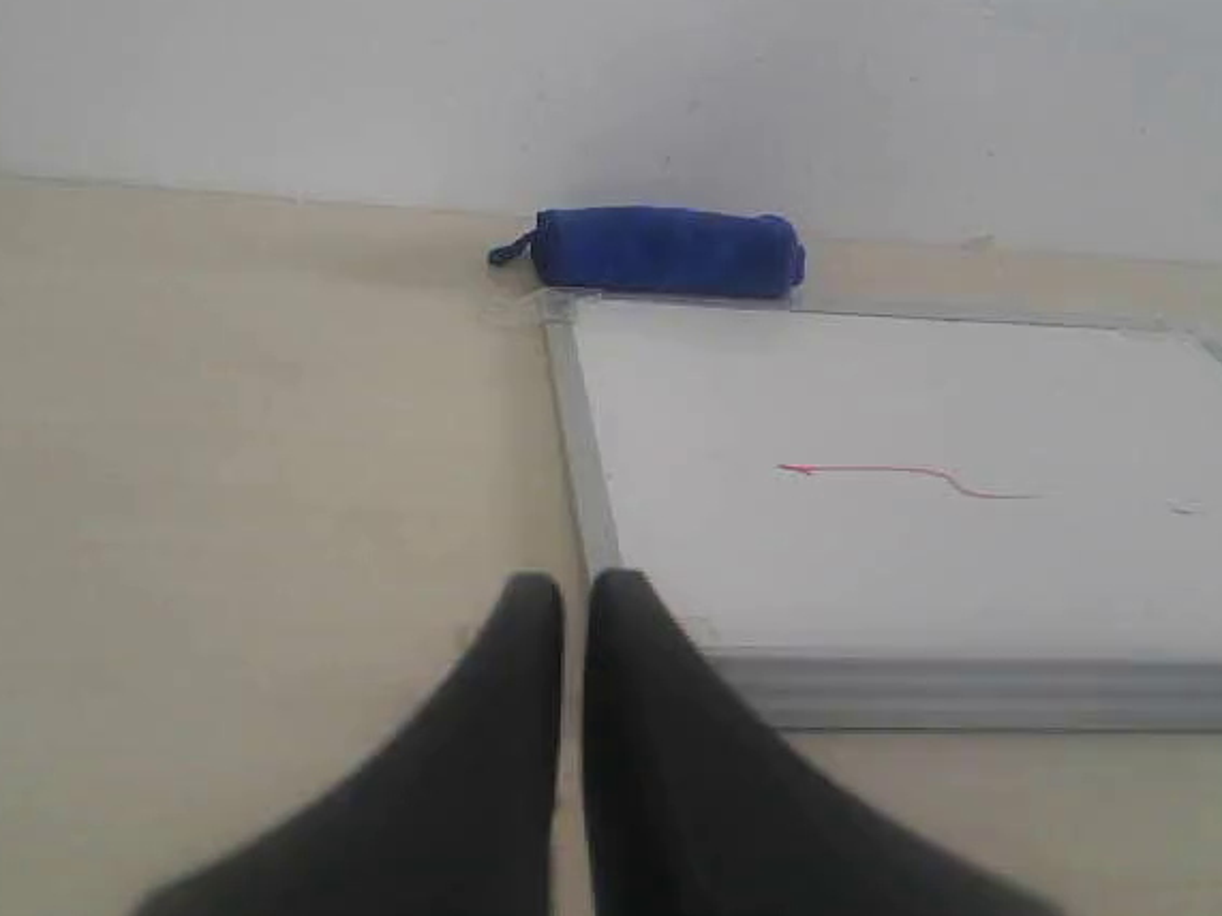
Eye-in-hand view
Prompt: Determine the physical width of the blue cloth @ (685,251).
Response: 4.6 cm.

Prompt: Who's farther from the camera here, the blue cloth @ (685,251) or the whiteboard @ (1028,538)?
Response: The blue cloth.

Prompt: If you measured straight from the whiteboard @ (1028,538) to the blue cloth @ (685,251) with a ruler, what would you get?
Response: 23.4 cm.

